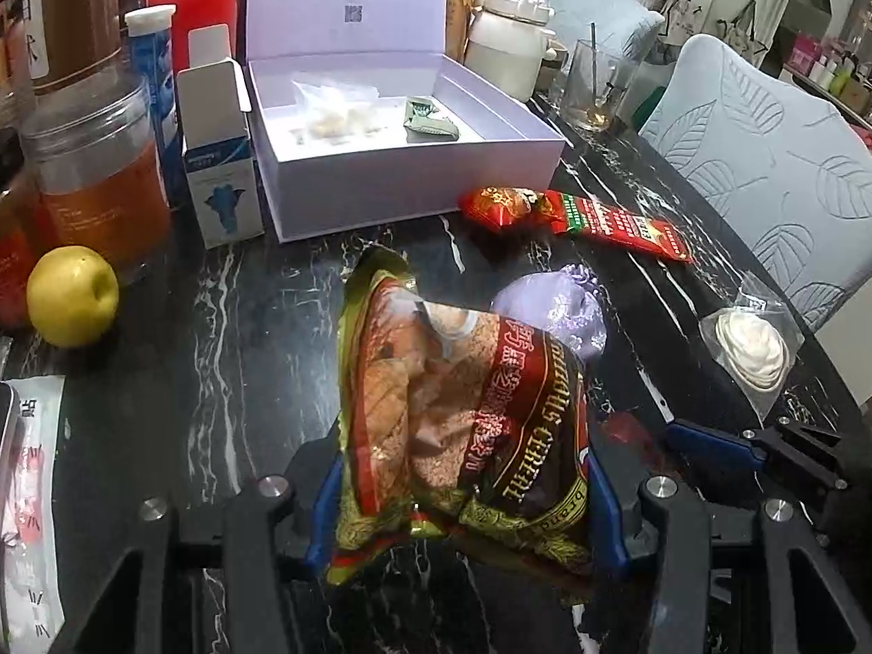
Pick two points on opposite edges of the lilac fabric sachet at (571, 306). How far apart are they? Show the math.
True size ≈ 5.2 cm
Edges: (519, 278), (605, 324)
Size in pixels = √((605 - 519)² + (324 - 278)²) = 98 px
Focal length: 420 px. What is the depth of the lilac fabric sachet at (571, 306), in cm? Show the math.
Distance from the camera = focal length · true size / size in pixels = 420 · 5.2 / 98 = 22.3 cm
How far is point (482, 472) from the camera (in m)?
0.083
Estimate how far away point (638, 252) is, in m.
0.332
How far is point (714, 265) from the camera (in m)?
0.355
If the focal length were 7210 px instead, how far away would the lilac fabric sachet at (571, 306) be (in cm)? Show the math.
Distance from the camera = focal length · true size / size in pixels = 7210 · 5.2 / 98 = 382.6 cm
